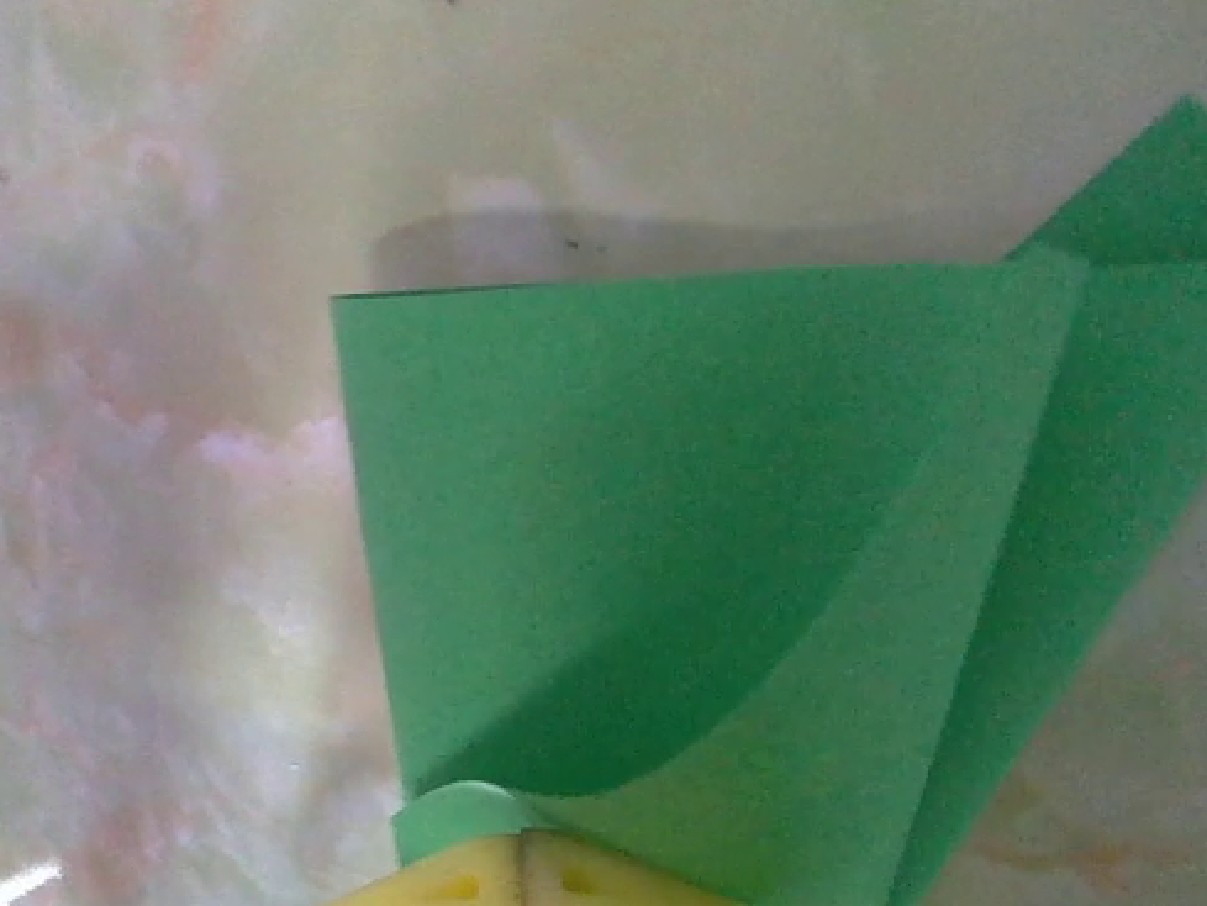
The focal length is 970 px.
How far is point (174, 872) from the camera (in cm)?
18.5
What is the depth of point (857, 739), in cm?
8.5
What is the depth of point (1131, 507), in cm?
6.6
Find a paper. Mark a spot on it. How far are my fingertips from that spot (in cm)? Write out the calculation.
Where the fingertips would meet: pixel (521, 879), depth ≈ 9.3 cm
Paper: pixel (739, 573), depth ≈ 8.7 cm
Ahead = object depth - fingertip depth = 8.7 - 9.3 = -0.6 cm
Right of the fingertips ≈ 2.0 cm
Down from the fingertips ≈ -3.0 cm
Straight-line distance = sqrt(ahead^2 + right^2 + down^2) = sqrt((-0.6)^2 + 2.0^2 + (-3.0)^2) = 3.7 cm
